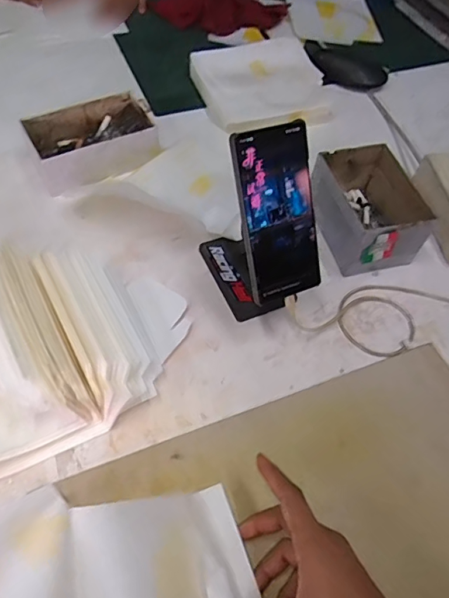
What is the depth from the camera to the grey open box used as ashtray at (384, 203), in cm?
58.4
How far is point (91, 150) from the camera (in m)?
0.605
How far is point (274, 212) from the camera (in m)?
0.439
